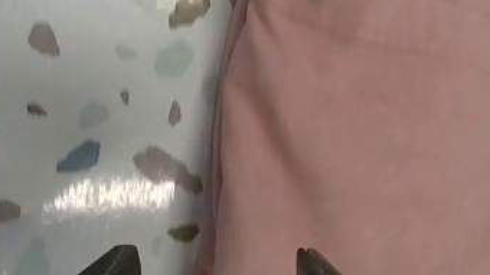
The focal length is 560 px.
Operator: How should I move, left or right, to get my gripper in line with the pink cloth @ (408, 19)? Tell me briefly.
Robot: For the pink cloth, it's right.
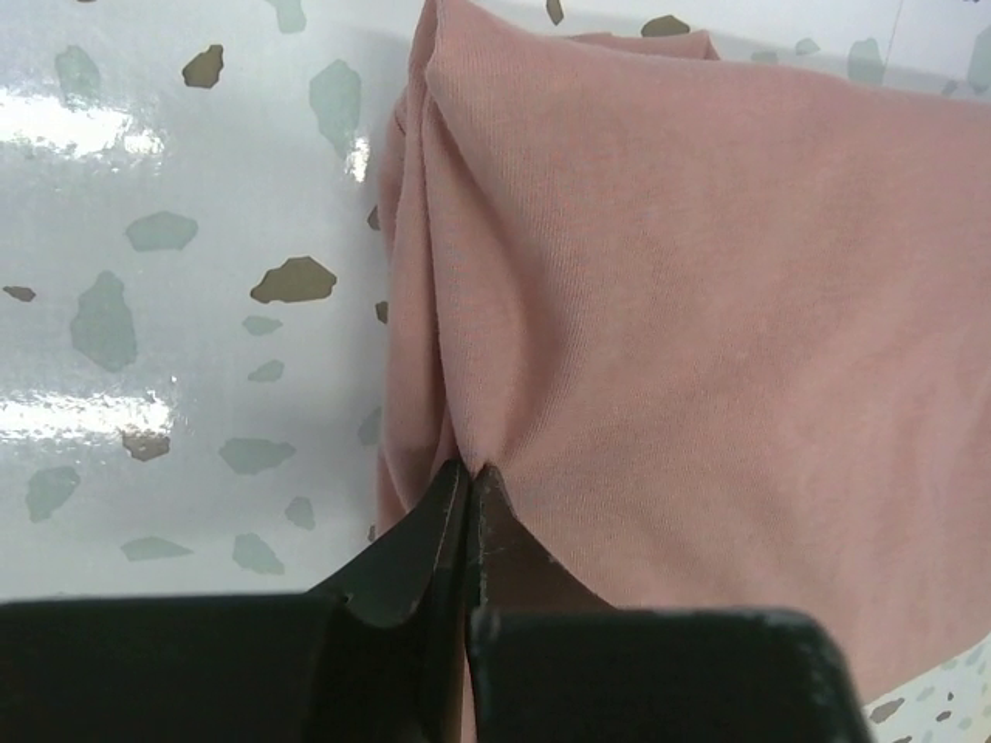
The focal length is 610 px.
Operator: How should I move, left or right, to get my gripper in line with the pink cloth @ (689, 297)? Tell me briefly.
Robot: For the pink cloth, it's right.
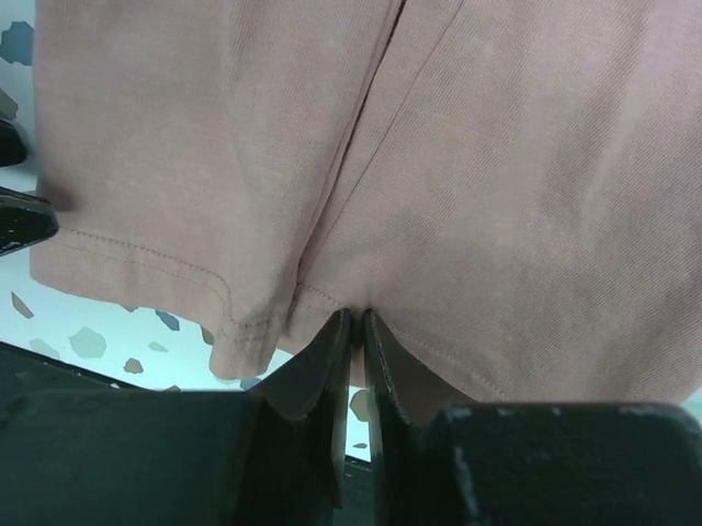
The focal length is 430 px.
Operator: How should I move, left or right, to get my gripper in line with the cloth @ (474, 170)? Tell me briefly.
Robot: For the cloth, it's right.
